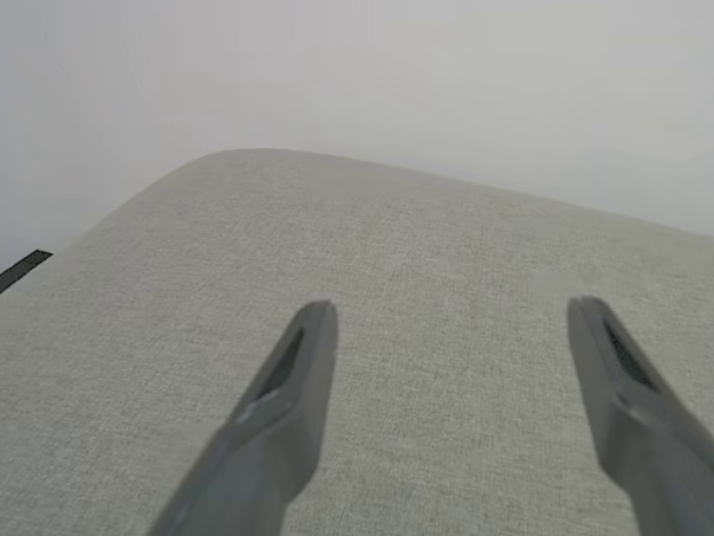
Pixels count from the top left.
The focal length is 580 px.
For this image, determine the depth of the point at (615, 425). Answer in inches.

3.0 in.

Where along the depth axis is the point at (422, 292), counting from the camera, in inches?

13.8 in.

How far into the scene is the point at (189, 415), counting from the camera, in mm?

275 mm.

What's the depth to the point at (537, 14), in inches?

21.3 in.

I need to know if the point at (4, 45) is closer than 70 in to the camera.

Yes.

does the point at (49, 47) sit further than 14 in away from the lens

Yes.

